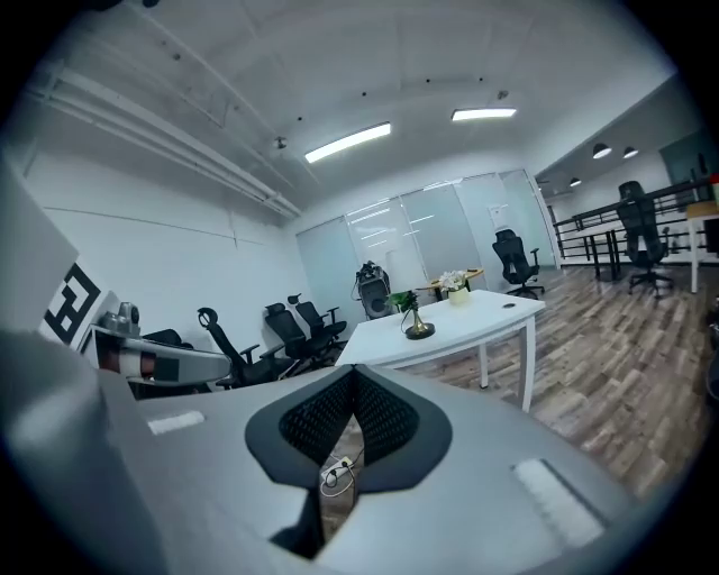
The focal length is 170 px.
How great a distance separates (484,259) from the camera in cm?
258.7

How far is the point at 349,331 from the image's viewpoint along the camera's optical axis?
3.085 meters

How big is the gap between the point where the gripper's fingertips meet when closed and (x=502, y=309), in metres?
0.785

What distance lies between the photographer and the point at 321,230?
3091 millimetres

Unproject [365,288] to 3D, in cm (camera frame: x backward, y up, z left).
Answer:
(-194.6, -4.2, -8.1)

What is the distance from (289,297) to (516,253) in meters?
3.566

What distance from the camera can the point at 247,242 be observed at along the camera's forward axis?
2.190 meters

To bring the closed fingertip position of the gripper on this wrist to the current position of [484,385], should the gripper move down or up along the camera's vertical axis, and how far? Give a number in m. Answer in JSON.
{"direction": "down", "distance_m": 0.699}

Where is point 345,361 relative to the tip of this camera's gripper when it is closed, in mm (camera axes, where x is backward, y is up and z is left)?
(-528, -249, 45)

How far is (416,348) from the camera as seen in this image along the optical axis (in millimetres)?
576

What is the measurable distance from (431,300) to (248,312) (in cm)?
278.6

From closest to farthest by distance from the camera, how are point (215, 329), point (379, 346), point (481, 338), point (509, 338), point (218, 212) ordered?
point (481, 338), point (379, 346), point (215, 329), point (509, 338), point (218, 212)

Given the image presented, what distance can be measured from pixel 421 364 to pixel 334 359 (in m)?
1.245

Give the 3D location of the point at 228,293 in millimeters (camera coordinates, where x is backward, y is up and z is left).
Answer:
(-1700, -108, 1516)

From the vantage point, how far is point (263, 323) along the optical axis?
2.060m

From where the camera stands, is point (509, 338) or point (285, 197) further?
point (285, 197)

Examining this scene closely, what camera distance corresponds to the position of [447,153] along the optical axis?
254.6 centimetres

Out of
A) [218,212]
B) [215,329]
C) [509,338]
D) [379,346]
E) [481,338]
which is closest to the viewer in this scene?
[481,338]

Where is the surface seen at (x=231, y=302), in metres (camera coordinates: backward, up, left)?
(-1.712, -0.213, 1.479)

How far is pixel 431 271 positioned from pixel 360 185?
2.029 m

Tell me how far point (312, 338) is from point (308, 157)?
8.026 feet

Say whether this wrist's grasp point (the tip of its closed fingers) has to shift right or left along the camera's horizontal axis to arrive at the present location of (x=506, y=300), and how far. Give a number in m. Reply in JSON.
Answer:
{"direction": "right", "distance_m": 0.706}

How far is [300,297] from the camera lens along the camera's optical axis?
297.8 cm

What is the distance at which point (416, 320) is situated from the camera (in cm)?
68.0

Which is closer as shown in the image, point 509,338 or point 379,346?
point 379,346

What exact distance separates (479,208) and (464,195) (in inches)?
13.70
